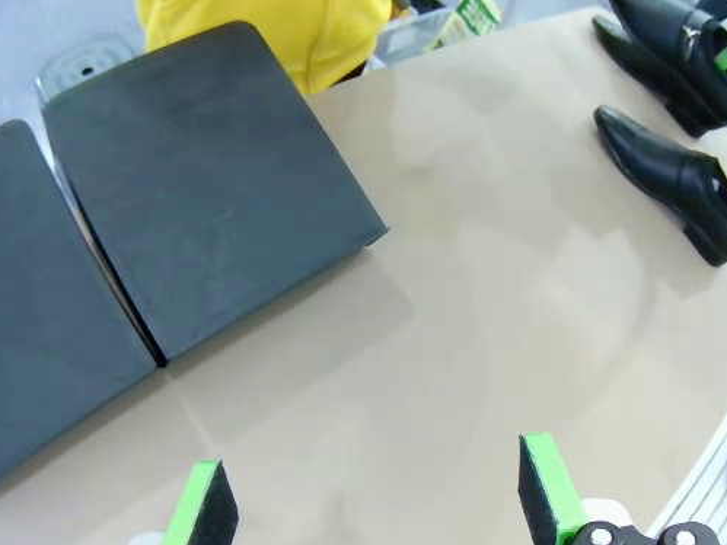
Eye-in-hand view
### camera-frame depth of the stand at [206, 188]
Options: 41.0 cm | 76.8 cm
41.0 cm

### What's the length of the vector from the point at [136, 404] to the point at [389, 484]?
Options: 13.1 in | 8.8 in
8.8 in

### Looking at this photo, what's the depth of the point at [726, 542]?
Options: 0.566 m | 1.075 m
0.566 m

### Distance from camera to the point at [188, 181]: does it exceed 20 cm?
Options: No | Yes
Yes

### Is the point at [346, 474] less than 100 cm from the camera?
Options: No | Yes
Yes

